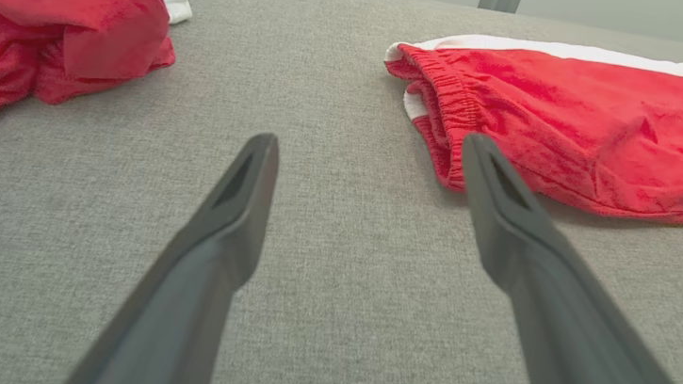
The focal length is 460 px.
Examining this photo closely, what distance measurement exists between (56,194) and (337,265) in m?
0.137

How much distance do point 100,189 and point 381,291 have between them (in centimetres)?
14.3

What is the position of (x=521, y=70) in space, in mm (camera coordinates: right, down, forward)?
(108, -73, 266)

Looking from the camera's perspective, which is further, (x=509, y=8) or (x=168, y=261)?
(x=509, y=8)

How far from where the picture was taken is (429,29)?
1.299 ft

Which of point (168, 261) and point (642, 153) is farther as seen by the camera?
point (642, 153)

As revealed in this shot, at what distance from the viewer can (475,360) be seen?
0.669 feet

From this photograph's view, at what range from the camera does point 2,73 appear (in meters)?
0.231

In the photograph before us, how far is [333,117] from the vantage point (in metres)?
0.284

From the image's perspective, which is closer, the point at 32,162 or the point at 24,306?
the point at 24,306

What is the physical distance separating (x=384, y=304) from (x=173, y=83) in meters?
0.186

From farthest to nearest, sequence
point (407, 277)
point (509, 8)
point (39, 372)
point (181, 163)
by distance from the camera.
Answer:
point (509, 8) → point (181, 163) → point (407, 277) → point (39, 372)

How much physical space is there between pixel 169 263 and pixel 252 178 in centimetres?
2.3

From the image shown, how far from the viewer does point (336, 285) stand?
214mm

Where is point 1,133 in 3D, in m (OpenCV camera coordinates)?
(-0.180, -0.031, 0.242)

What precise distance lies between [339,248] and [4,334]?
0.137 m

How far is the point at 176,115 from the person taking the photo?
266 mm

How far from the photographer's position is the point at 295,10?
1.255 ft

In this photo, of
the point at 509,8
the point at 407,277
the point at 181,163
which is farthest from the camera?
the point at 509,8

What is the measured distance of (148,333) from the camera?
0.066 m

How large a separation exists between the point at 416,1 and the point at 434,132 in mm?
256

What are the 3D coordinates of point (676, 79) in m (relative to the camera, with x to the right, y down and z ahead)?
(0.273, -0.090, 0.352)

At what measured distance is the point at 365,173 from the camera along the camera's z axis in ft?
0.840
